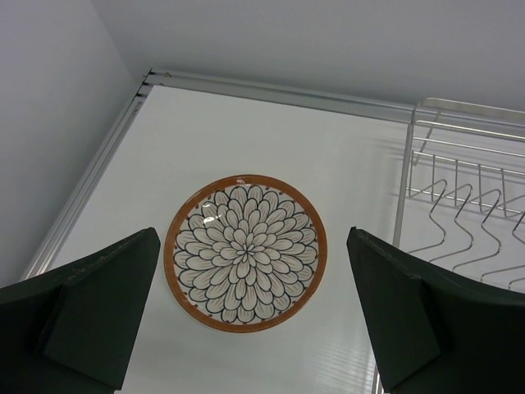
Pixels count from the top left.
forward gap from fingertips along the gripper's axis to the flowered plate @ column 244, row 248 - 14 cm
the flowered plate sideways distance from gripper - 2 cm to the left
